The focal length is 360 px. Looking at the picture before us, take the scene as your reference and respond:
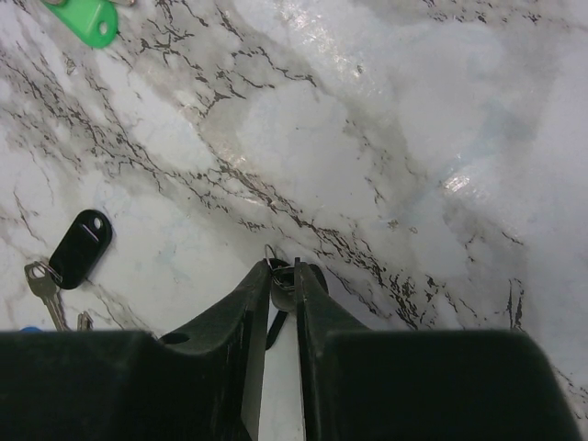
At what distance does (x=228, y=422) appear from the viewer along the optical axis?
0.067 meters

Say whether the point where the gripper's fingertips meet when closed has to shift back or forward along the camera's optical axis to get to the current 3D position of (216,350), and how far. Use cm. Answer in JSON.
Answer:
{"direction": "back", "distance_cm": 8.6}

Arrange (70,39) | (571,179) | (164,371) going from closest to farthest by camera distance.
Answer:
(164,371), (571,179), (70,39)

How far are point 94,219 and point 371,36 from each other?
15.4cm

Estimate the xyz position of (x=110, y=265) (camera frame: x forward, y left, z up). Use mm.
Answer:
(185, 96, -22)

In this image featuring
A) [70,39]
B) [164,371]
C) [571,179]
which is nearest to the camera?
[164,371]

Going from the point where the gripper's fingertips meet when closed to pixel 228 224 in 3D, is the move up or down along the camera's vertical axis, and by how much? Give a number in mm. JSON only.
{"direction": "up", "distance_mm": 19}

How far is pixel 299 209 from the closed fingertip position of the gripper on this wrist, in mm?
26

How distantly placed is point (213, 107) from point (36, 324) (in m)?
0.171

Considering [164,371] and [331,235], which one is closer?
[164,371]

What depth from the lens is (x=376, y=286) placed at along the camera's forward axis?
0.148m

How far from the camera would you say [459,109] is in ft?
0.416

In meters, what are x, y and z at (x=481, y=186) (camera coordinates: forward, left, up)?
(0.130, -0.067, 0.013)

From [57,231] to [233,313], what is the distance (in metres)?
0.151

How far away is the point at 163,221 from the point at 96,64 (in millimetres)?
78

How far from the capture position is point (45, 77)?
0.174m

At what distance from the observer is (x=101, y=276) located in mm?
189

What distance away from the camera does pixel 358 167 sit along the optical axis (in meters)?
0.140

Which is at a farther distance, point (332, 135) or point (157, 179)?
point (157, 179)

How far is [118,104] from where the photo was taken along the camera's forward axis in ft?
0.542

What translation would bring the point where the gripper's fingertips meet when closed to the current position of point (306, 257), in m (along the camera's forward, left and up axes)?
(0.005, -0.010, 0.005)

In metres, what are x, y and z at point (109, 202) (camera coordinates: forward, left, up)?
(0.178, 0.093, 0.010)

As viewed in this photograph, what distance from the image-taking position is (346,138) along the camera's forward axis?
5.49 inches

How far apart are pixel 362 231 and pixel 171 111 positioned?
0.322 ft

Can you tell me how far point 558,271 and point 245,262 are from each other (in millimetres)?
122

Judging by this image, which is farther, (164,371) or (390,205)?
(390,205)

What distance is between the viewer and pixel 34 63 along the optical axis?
0.174 metres
